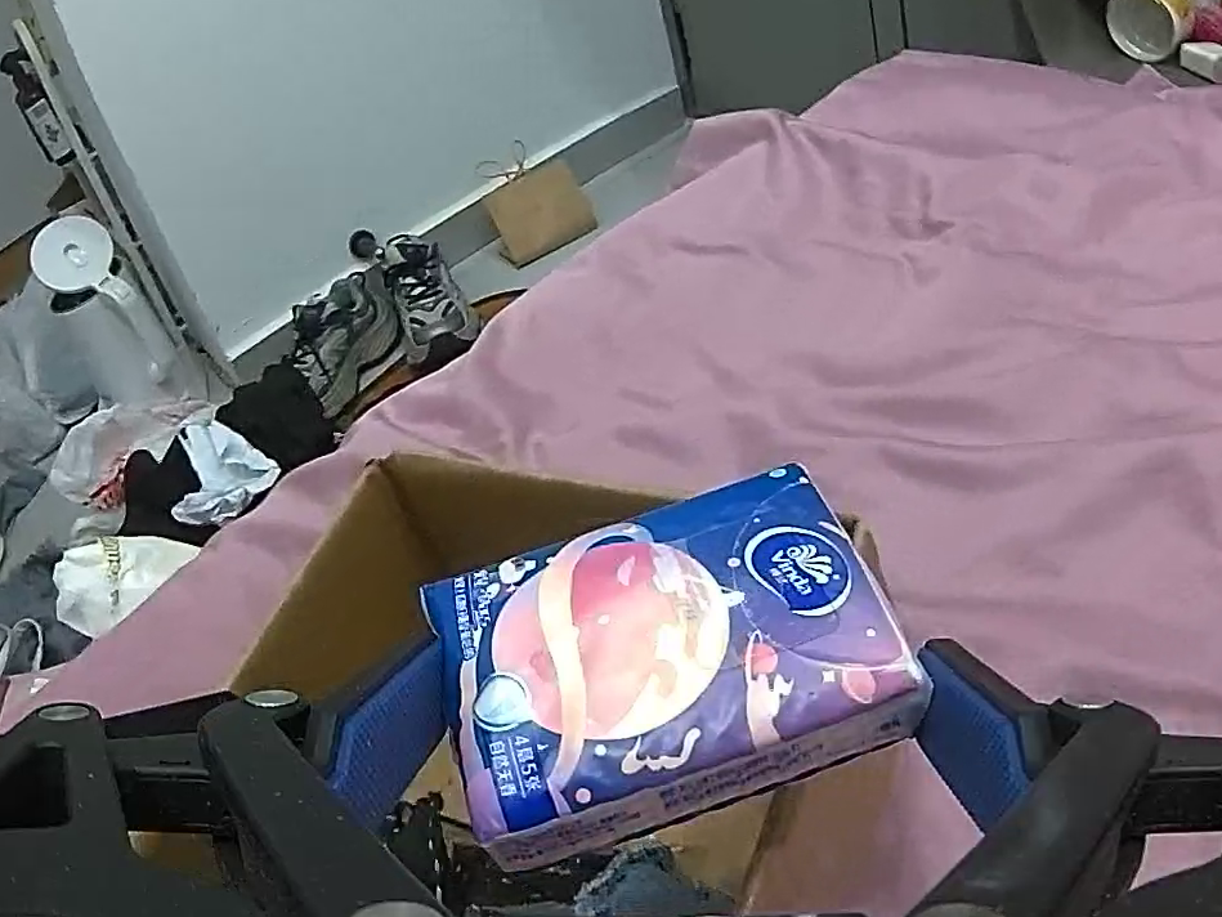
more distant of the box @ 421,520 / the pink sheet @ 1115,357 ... pink sheet
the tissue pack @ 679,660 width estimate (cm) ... 6.2
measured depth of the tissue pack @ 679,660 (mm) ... 128
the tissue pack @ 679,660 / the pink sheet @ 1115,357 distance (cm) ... 30.0
